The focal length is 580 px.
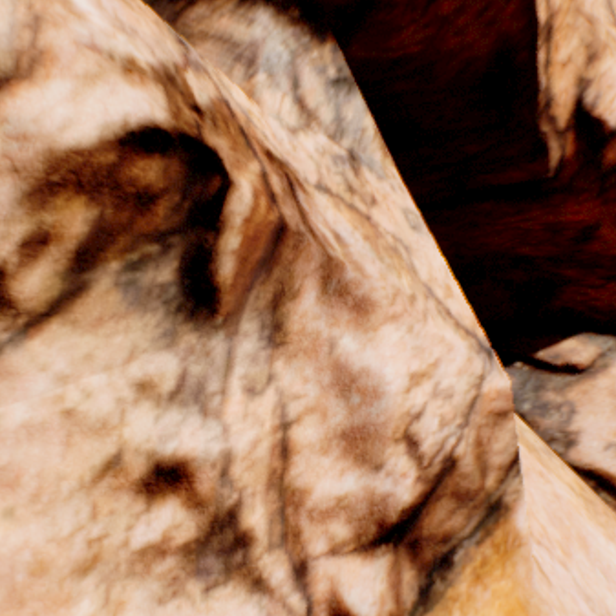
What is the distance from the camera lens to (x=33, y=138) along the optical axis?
3.33 meters

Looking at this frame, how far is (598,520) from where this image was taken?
7.74 meters

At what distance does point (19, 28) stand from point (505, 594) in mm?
6516

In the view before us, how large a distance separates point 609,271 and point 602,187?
1619 mm

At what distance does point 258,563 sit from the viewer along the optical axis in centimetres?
484

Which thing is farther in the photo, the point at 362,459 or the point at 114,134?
the point at 362,459

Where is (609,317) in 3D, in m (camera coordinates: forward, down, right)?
(10.16, 0.19, 4.82)

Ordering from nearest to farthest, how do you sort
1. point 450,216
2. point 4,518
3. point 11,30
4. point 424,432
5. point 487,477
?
point 11,30, point 4,518, point 424,432, point 487,477, point 450,216

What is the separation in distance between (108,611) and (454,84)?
20.1 ft

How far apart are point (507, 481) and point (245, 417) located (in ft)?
10.2

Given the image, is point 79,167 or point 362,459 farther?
point 362,459

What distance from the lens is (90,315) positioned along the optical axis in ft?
12.3

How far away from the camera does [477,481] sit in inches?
239

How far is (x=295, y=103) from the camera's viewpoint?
574 centimetres

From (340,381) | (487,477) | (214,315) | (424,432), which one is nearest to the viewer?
(214,315)

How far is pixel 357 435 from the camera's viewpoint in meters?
5.28

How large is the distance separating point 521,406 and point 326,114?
6631mm

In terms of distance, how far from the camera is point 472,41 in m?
6.32

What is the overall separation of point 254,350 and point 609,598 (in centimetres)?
517

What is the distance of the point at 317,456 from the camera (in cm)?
505

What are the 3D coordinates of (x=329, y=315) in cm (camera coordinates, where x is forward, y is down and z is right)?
(503, 8, 16)

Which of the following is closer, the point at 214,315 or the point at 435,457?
the point at 214,315

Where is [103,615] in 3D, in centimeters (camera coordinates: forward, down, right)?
(406, 228, -152)
